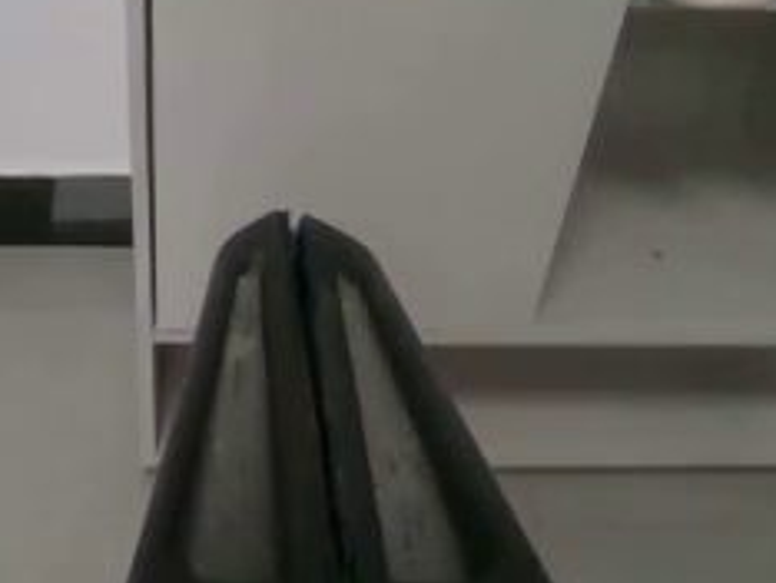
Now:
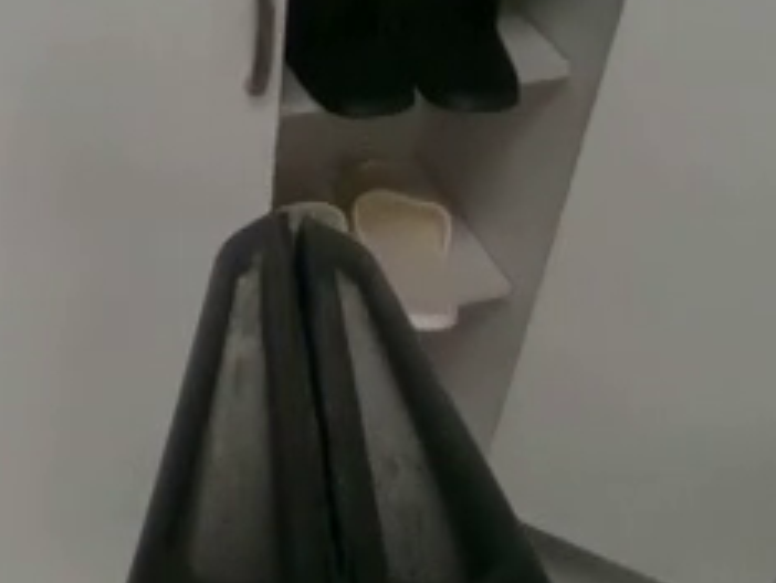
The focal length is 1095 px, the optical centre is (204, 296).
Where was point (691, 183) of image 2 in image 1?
out of view
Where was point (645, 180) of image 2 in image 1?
out of view
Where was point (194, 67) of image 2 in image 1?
out of view
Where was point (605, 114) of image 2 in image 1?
out of view
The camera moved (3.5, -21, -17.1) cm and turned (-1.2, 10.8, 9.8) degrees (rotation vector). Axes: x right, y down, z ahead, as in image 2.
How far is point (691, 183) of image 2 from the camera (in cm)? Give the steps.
Same point in image 1: out of view, so can't triangulate
Depth ≈ 60.2 cm
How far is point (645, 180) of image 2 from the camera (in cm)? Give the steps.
Same point in image 1: out of view, so can't triangulate
Depth ≈ 61.2 cm
